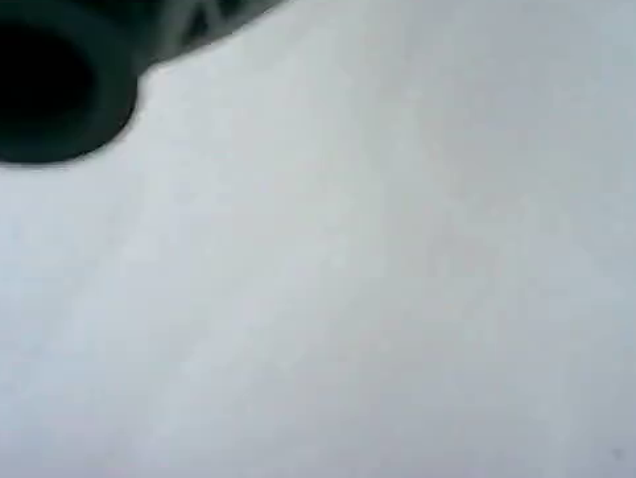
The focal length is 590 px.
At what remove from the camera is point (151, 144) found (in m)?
0.196

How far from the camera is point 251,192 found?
202 mm

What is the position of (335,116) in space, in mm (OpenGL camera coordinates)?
(6, 40, -194)

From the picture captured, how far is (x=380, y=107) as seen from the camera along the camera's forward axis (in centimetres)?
19.3

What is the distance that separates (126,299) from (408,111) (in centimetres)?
12.0

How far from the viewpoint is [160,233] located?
207mm

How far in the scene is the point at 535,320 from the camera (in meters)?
0.222

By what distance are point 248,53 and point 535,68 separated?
0.297 feet

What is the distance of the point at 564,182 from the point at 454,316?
0.060 meters

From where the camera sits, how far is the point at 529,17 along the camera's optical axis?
184 millimetres

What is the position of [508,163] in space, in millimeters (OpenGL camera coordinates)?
(64, 25, -200)

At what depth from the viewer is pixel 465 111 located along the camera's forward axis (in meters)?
0.194

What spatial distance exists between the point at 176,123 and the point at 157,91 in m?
0.011

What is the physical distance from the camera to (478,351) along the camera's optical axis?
22.6cm
